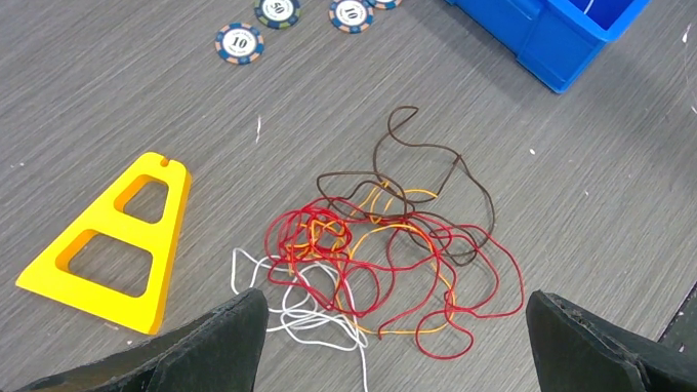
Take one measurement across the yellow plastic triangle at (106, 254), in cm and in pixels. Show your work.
Real span ≈ 12.0 cm
Edges: (85, 311), (144, 154)
Span in pixels = √((144 - 85)² + (311 - 154)²) = 168 px
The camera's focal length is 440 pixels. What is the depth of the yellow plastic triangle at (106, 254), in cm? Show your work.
Depth = focal length × real span / span in pixels = 440 × 12.0 / 168 = 31.4 cm
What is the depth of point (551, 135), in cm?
41.2
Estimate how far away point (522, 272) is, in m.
0.377
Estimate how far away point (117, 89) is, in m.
0.359
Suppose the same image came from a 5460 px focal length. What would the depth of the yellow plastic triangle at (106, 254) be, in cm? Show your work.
Depth = focal length × real span / span in pixels = 5460 × 12.0 / 168 = 390.0 cm
